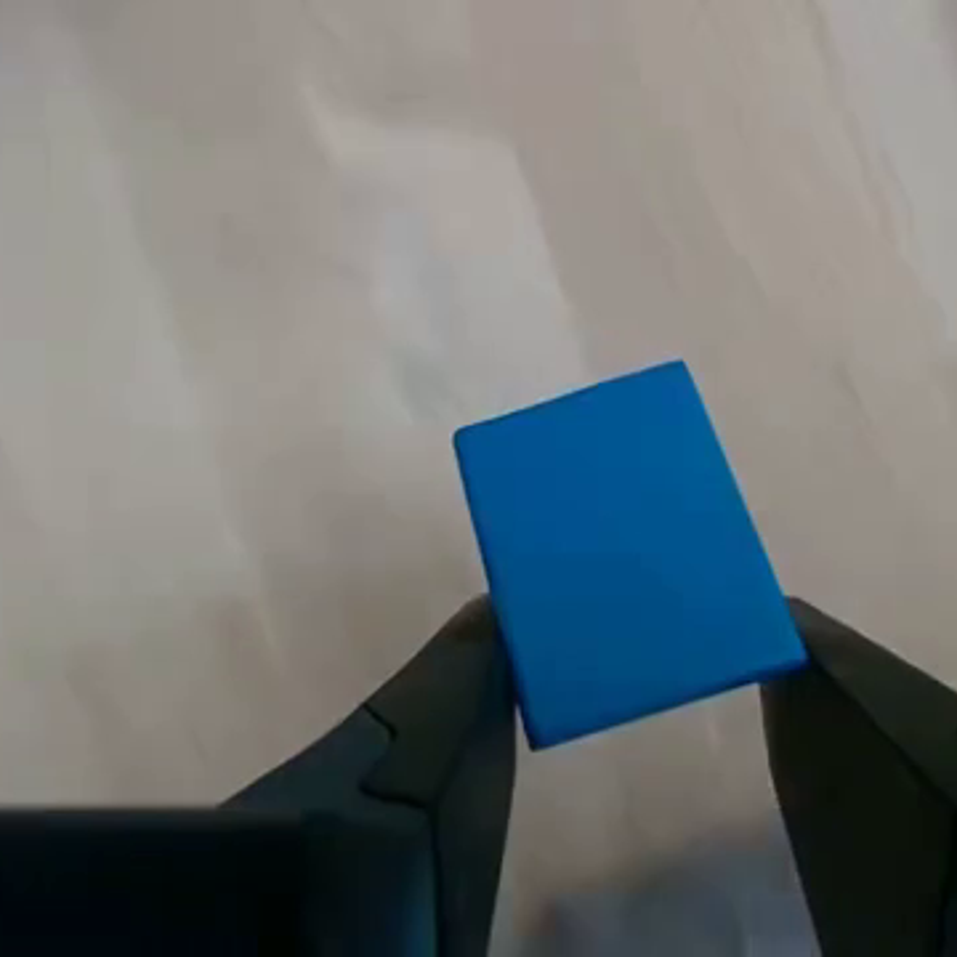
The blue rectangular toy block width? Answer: 29mm.
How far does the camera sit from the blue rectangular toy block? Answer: 90mm.
